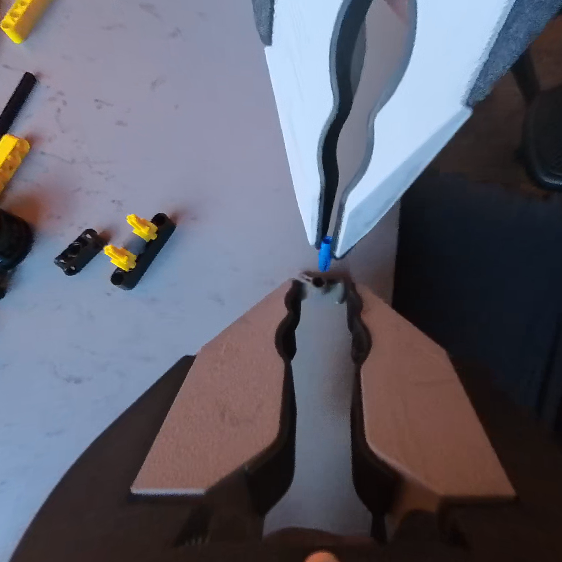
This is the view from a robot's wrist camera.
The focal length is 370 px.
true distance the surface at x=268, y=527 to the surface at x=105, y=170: 18.6 centimeters.
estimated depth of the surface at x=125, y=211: 19.7 centimeters.
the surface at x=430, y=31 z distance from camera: 9.8 centimeters.
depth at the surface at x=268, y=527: 14.1 centimeters.
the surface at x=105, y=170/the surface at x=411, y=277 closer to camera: The surface at x=105, y=170.
